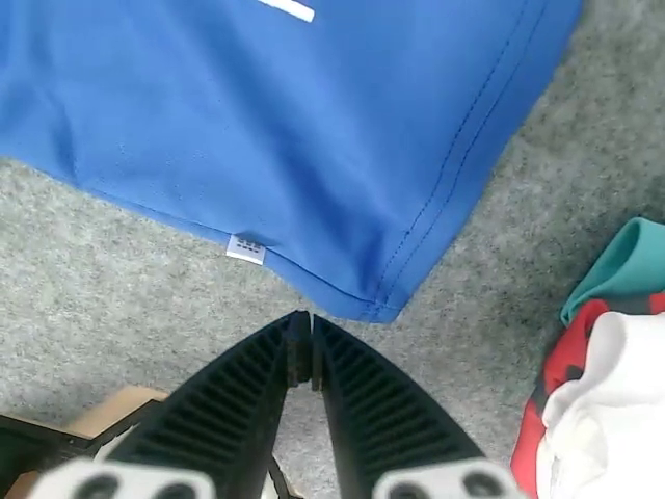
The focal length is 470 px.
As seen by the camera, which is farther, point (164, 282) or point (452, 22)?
point (164, 282)

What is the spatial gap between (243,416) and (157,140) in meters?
0.130

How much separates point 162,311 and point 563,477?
0.601 ft

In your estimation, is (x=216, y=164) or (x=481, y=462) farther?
(x=216, y=164)

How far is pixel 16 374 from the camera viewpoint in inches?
9.97

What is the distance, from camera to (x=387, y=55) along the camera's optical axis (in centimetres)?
16.3

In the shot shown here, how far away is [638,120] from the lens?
0.168 metres

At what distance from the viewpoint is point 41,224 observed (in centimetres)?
20.6

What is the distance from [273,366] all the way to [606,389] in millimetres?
107

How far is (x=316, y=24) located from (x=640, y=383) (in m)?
0.154

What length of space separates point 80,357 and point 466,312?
0.196m

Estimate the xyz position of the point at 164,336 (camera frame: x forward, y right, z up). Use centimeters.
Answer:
(23.3, -8.8, -4.3)

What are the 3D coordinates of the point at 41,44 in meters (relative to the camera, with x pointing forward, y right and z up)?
(0.168, -0.109, 0.074)

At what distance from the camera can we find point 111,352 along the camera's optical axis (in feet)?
0.792

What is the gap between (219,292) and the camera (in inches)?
8.56

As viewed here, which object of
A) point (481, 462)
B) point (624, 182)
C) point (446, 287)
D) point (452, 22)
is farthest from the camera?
point (446, 287)

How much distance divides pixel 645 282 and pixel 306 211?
0.129 m

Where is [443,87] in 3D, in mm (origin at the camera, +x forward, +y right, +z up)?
(166, 36, 57)

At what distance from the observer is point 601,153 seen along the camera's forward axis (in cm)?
17.5

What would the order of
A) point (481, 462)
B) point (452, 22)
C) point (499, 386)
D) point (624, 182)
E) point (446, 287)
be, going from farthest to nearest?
point (499, 386) > point (446, 287) > point (624, 182) > point (452, 22) > point (481, 462)

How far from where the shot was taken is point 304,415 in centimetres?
25.2

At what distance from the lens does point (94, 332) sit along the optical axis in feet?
0.771

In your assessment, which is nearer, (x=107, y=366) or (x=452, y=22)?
(x=452, y=22)
